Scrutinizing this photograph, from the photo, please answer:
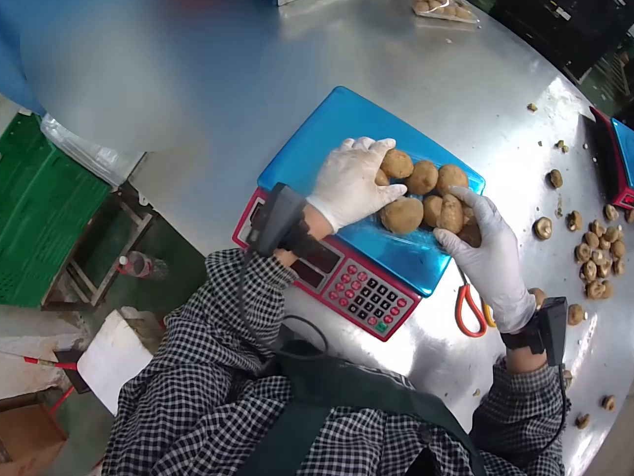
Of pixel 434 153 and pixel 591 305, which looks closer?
pixel 434 153

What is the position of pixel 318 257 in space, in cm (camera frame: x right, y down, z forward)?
(0.2, 2.9, 44.3)

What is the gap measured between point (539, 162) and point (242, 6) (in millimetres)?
850

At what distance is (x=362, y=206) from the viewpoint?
1.091 ft

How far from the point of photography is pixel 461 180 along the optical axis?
37.7cm

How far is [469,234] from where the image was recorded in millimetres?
300

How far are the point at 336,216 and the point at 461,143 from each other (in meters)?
0.406

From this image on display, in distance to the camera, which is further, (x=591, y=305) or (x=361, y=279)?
(x=591, y=305)

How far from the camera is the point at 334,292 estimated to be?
0.449m

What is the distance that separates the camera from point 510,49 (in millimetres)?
627

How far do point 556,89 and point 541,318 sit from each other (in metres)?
0.812

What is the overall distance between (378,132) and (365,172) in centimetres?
13.9

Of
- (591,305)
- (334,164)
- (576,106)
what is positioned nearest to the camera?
(334,164)

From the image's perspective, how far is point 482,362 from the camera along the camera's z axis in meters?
0.463

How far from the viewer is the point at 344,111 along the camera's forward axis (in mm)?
443

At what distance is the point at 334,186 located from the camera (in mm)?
323

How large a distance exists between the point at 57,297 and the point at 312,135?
1655 millimetres

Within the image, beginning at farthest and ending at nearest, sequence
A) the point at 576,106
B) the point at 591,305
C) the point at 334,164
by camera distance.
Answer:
the point at 576,106 > the point at 591,305 > the point at 334,164

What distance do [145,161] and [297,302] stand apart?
16.51 inches

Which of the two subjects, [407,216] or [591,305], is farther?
[591,305]

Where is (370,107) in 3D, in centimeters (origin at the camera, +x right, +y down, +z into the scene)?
(8.6, -20.8, 44.6)

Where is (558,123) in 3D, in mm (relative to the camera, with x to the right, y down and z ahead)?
(664, -310, 584)

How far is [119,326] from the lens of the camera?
1.909 ft
